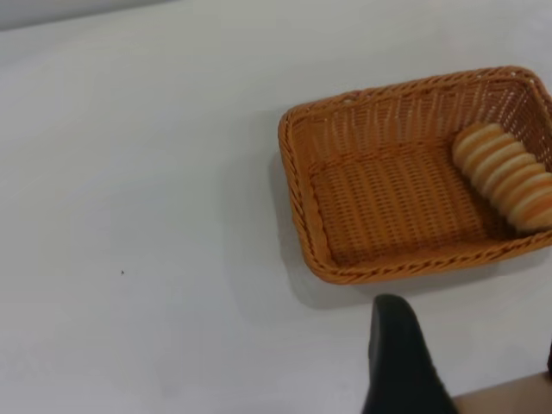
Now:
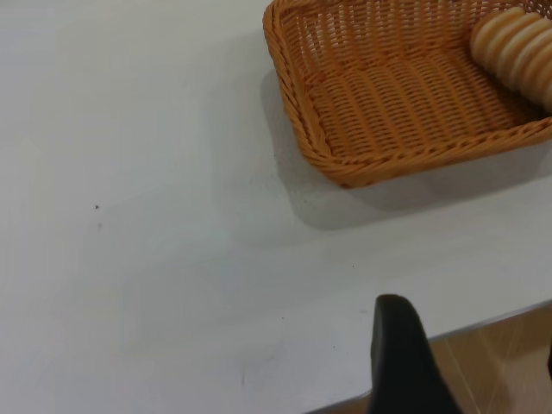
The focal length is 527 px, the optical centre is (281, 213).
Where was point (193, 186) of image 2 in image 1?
[206, 259]
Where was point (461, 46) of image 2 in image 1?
[444, 147]
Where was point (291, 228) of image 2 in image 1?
[288, 305]
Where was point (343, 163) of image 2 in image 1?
[338, 273]
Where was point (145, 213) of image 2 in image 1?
[163, 282]
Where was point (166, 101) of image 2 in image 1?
[184, 174]
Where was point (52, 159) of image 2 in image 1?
[81, 224]
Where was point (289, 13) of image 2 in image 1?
[300, 121]
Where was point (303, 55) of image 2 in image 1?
[308, 150]
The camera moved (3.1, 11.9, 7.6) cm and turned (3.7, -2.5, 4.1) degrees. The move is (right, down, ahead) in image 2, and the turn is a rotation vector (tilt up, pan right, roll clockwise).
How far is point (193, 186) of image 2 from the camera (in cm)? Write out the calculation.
Same point in image 1: (206, 259)
Lens distortion: small
With the camera's turn undone = (206, 259) rotated by (-3.7, 2.5, -4.1) degrees = (234, 298)
Shift in y = 298 - 186 = 112 px
Pixels from centre = 298 - 213 = 85 px
Depth = (focal length * move down - pixels from centre * move ahead) / shift = (527 * 11.9 - 85 * 7.6) / 112 = (6271.3 - 646) / 112 = 5625.3 / 112 = 50.2 cm
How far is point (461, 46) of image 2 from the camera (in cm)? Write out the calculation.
Same point in image 1: (444, 147)
Lens distortion: small
With the camera's turn undone = (444, 147) rotated by (-3.7, 2.5, -4.1) degrees = (464, 168)
Shift in y = 168 - 46 = 122 px
Pixels from centre = 168 - 213 = -45 px
Depth = (focal length * move down - pixels from centre * move ahead) / shift = (527 * 11.9 - (-45) * 7.6) / 122 = (6271.3 - (-342)) / 122 = 6613.3 / 122 = 54.2 cm
